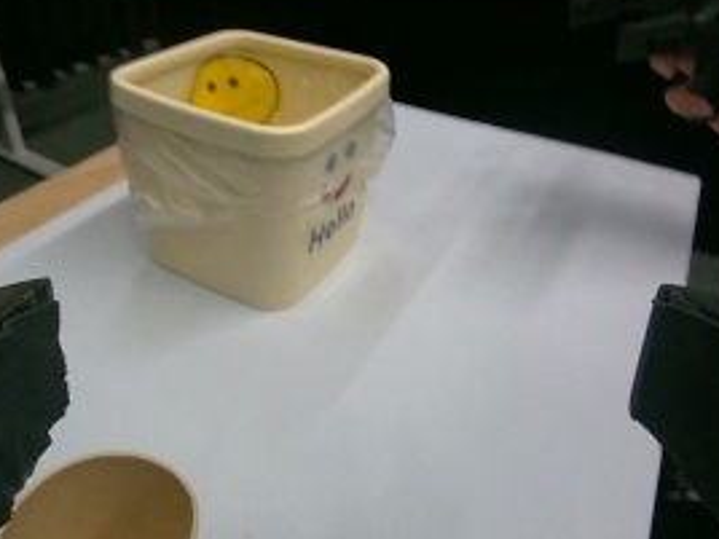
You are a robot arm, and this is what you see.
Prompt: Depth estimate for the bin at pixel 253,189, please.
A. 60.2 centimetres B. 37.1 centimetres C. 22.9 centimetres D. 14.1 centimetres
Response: B

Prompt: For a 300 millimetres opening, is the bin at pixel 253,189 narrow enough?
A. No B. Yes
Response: B

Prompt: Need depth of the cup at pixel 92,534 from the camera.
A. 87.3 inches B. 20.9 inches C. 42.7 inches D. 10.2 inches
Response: D

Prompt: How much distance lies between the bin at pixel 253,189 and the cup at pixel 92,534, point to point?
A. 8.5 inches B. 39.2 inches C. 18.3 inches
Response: A

